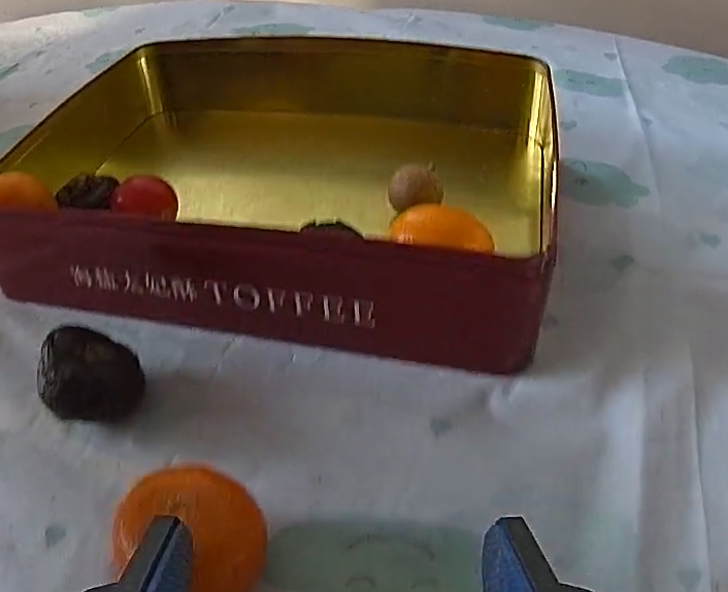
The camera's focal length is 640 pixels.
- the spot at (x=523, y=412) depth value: 203 mm
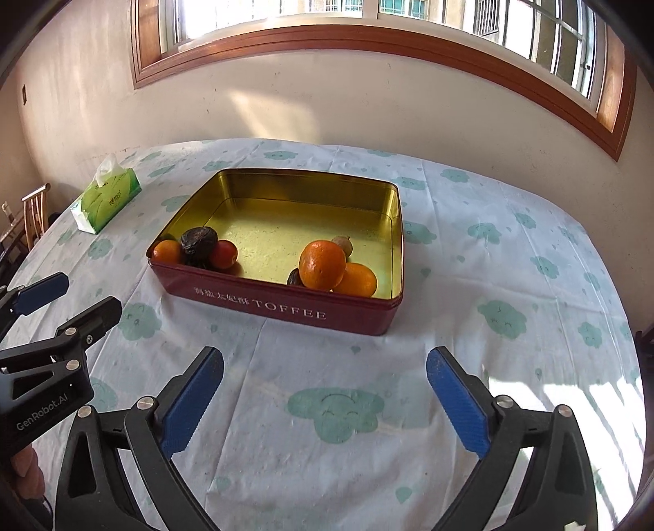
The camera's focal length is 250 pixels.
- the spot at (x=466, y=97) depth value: 392 mm
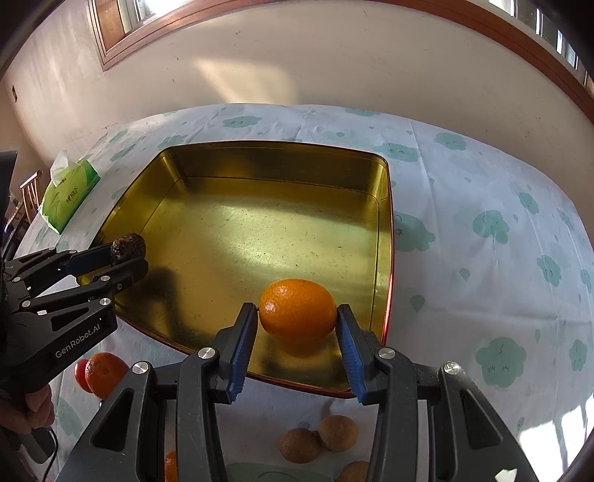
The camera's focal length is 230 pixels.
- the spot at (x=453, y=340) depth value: 131 mm
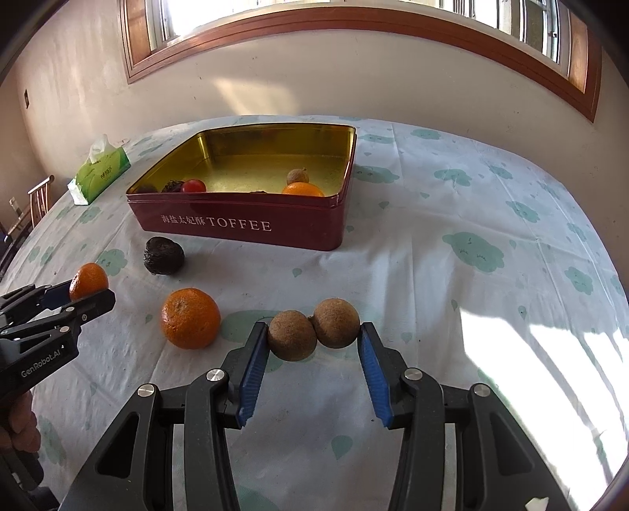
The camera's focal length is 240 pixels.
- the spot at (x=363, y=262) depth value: 187 mm
